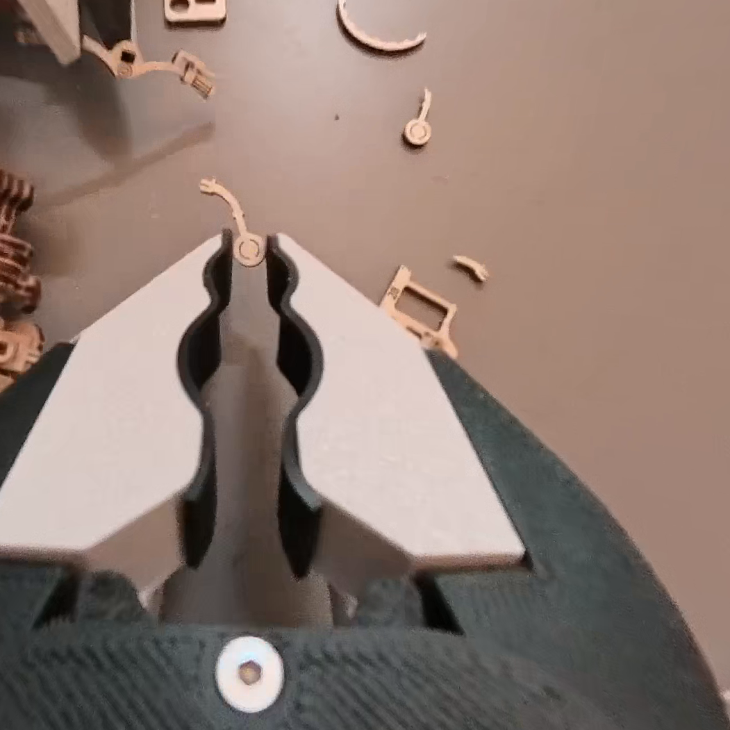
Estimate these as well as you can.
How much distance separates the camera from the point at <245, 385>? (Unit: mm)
Around 171 mm
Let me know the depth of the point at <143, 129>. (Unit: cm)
Around 17.0 cm
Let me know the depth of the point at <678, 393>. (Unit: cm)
Around 20.5 cm
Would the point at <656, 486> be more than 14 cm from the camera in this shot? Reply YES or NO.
YES
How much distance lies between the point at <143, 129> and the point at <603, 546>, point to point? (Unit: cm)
Around 17.1 cm
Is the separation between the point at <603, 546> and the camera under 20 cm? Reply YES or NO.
YES
